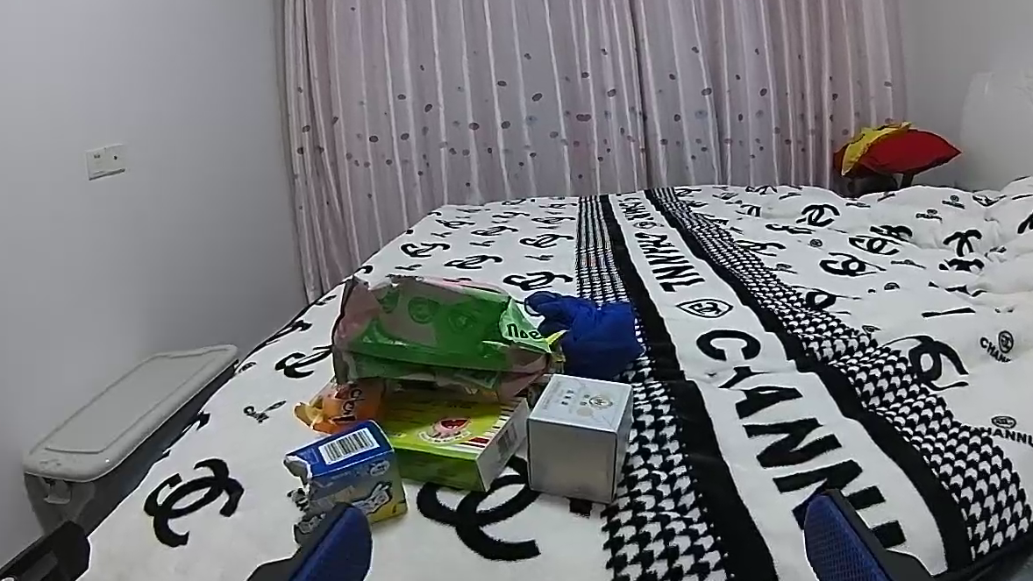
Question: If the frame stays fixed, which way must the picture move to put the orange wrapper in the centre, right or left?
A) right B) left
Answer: A)

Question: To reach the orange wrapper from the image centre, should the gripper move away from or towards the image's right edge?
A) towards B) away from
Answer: B)

